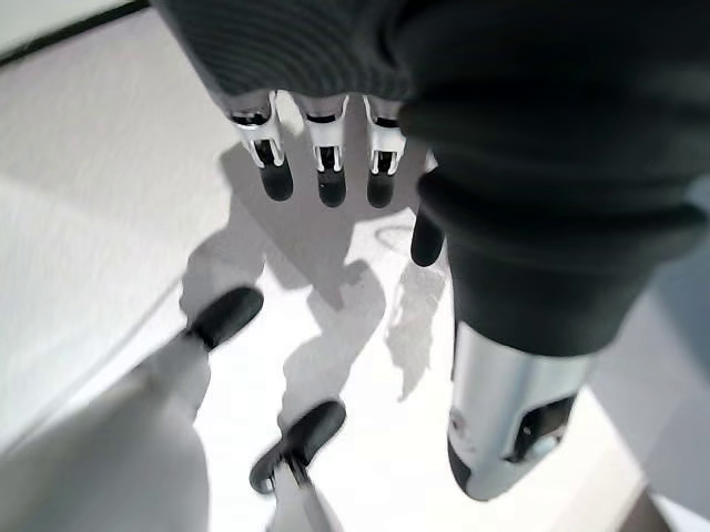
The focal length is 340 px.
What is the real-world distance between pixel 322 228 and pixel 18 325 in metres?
0.52

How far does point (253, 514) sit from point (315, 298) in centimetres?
42.9

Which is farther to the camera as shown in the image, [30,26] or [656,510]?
[656,510]

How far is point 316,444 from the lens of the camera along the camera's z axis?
65.0 cm

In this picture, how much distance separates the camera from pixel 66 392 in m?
0.55

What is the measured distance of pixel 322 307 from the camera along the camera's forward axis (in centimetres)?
70.2

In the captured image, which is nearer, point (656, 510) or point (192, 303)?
point (192, 303)

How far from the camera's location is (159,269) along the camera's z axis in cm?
61.2

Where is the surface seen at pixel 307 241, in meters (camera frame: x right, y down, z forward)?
(-0.083, -0.105, 0.689)

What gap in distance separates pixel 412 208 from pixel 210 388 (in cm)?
55.4

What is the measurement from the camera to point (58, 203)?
564 mm

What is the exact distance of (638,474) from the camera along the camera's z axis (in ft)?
3.48

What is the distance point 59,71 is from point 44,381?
0.51 metres

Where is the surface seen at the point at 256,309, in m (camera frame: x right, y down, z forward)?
(-0.178, 0.034, 0.657)

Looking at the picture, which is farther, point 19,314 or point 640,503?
point 640,503

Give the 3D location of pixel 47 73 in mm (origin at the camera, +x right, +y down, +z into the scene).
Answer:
(-490, -356, 557)

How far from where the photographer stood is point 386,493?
0.75 metres

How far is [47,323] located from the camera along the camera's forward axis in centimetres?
54.4

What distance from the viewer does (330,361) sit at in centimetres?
70.9

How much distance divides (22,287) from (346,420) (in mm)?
604

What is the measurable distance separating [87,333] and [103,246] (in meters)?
0.15
